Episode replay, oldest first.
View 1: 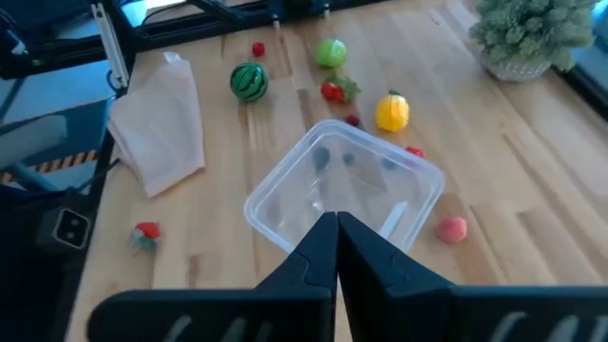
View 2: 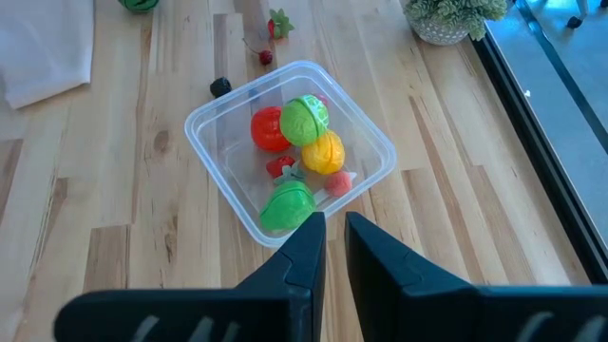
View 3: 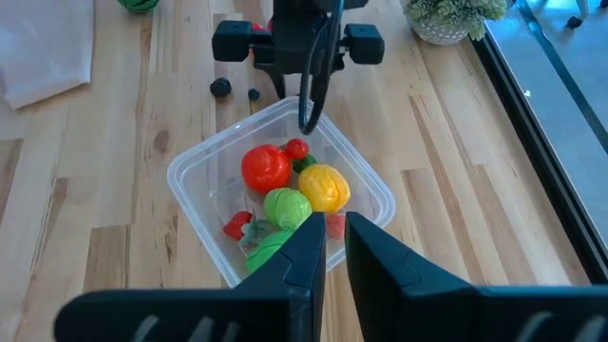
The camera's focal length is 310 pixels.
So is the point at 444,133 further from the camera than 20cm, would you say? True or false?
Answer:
true
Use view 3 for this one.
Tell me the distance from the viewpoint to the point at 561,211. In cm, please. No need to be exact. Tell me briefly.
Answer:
Somewhere near 39cm.
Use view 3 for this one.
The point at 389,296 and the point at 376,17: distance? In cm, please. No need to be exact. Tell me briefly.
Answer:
About 57cm.
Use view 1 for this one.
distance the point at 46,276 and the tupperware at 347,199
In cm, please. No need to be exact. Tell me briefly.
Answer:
My estimate is 39cm.
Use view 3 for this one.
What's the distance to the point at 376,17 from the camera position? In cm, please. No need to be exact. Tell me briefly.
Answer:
The camera is 54cm from the point at 376,17.
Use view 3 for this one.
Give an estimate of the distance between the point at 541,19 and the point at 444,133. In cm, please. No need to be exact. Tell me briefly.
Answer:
They're about 254cm apart.
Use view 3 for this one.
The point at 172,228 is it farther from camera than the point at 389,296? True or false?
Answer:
true
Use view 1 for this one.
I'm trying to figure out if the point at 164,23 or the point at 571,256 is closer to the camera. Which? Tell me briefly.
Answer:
The point at 571,256 is the nearer one.
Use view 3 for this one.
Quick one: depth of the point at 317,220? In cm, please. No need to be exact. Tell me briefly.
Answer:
I'd say 10cm.
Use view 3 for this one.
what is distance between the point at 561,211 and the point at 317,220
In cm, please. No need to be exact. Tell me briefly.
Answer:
The distance is about 45cm.
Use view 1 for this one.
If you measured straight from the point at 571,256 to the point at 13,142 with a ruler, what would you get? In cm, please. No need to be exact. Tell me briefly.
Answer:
Close to 85cm.
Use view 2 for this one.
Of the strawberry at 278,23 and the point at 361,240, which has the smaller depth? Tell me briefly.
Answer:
The point at 361,240 is closer to the camera.
